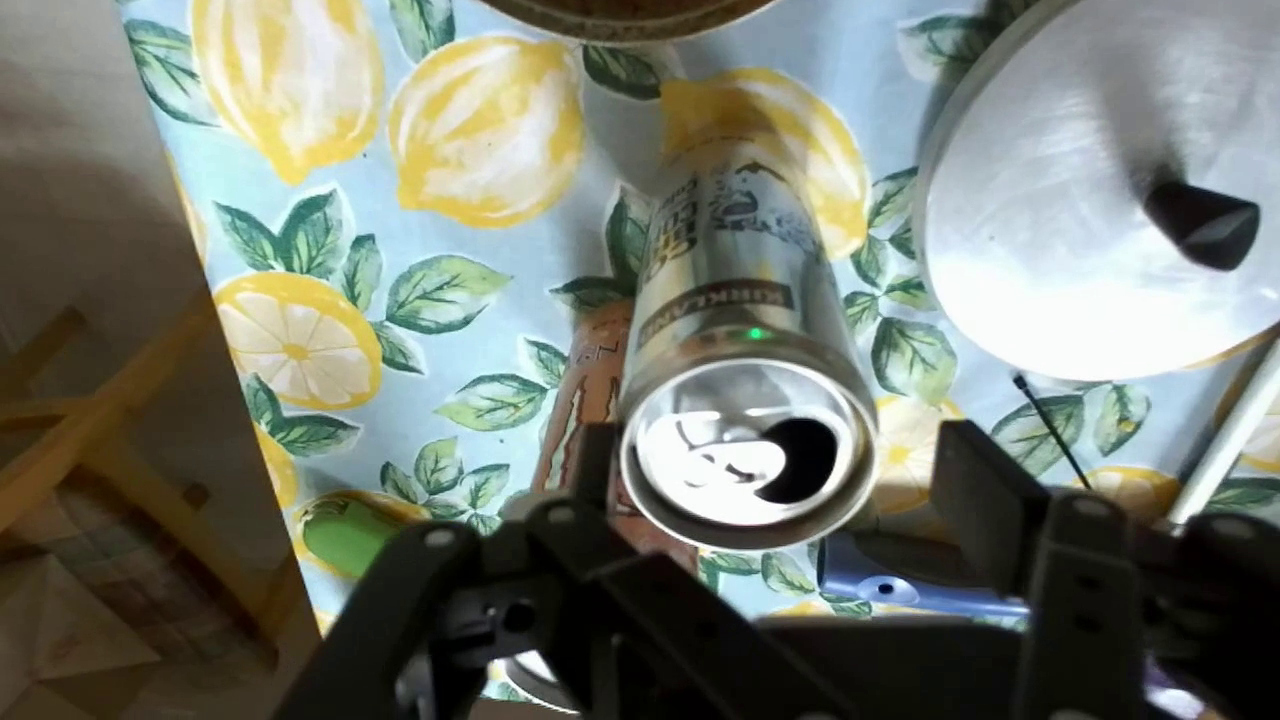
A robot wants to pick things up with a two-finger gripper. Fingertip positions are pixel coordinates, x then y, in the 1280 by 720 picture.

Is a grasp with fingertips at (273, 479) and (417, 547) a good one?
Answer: Yes

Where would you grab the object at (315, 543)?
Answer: [[290, 496], [394, 542]]

